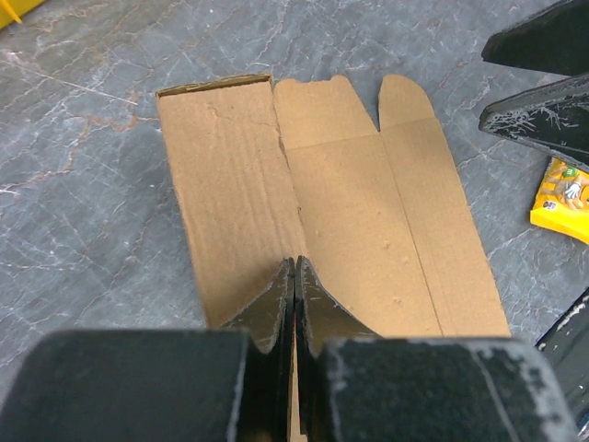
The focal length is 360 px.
distance from camera to point column 225, row 163 (inches) = 6.0
camera-to-point column 292, row 35 distance (inches) = 10.8
direct distance point column 499, row 88–point column 225, row 163 (inches) = 10.7
depth of point column 499, row 88 (inches) = 12.1
distance camera to point column 339, row 248 (inches) = 9.8
